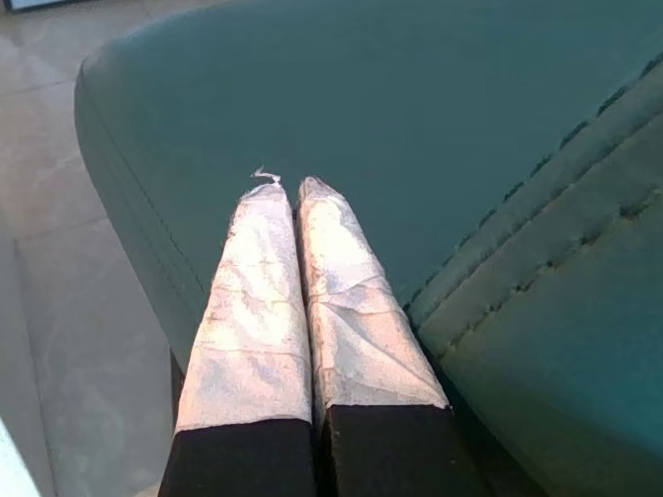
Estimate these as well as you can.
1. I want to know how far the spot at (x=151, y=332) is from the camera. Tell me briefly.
Somewhere near 38 inches.
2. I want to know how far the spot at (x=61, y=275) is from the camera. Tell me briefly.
Somewhere near 41 inches.
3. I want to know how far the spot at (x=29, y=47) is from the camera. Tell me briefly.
Somewhere near 63 inches.
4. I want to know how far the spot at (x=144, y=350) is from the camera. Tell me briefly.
Somewhere near 37 inches.
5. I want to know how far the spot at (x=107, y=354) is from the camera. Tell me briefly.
Somewhere near 37 inches.
